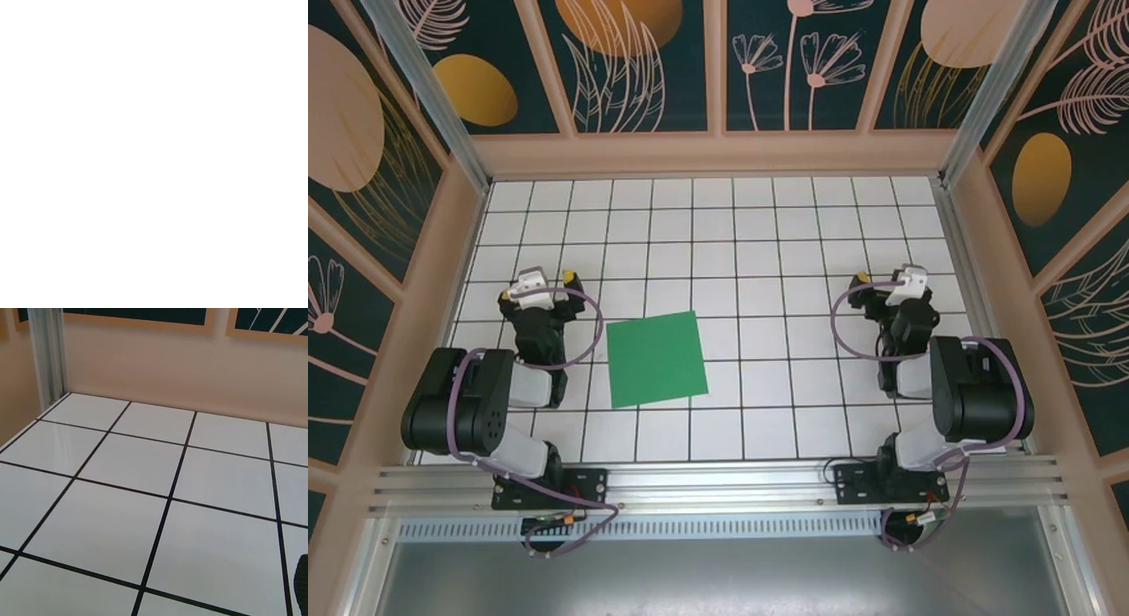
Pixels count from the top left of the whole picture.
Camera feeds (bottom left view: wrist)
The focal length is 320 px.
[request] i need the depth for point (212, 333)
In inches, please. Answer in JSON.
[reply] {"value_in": 17.4}
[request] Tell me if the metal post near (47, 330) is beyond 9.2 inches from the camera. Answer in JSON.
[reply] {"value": true}
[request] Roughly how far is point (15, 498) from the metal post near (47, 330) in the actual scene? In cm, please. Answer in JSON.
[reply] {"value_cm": 29.1}
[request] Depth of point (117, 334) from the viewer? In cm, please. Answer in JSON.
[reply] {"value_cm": 47.4}
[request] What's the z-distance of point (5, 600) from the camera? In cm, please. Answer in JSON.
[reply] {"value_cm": 20.9}
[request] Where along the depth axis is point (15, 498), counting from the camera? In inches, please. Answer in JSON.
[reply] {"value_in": 11.5}
